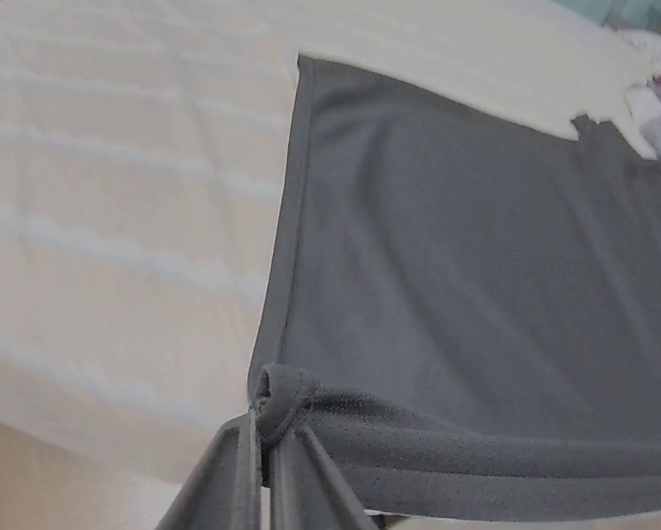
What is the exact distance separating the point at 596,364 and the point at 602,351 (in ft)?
0.050

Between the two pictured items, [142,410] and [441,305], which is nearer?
[142,410]

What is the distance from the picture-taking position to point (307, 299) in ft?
0.718

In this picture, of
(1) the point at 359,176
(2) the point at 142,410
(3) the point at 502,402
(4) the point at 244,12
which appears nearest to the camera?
(2) the point at 142,410

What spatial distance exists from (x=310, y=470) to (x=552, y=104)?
585 millimetres

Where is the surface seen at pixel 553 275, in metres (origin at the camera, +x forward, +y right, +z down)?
(0.289, 0.181, 0.010)

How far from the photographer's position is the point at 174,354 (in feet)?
0.613

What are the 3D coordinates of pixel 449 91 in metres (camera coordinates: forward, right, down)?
(0.403, 0.142, -0.194)

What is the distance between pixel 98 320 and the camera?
18.1 cm

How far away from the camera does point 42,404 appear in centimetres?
19.1

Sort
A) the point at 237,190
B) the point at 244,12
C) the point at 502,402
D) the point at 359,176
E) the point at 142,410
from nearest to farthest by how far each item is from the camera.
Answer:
1. the point at 142,410
2. the point at 502,402
3. the point at 237,190
4. the point at 359,176
5. the point at 244,12

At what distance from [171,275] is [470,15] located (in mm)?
732

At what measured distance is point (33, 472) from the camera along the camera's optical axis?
0.419 metres

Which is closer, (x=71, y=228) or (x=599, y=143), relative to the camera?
(x=71, y=228)

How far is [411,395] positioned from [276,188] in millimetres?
161

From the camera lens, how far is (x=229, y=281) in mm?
214

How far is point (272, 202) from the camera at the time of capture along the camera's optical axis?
25.3 centimetres

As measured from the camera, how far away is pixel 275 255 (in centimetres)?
22.9

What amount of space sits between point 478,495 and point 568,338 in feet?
0.536

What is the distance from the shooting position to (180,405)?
183mm

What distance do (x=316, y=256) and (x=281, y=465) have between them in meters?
0.166

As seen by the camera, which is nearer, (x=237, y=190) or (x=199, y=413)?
(x=199, y=413)

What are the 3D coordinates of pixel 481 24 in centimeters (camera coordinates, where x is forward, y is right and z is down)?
(60.4, 29.5, -43.4)
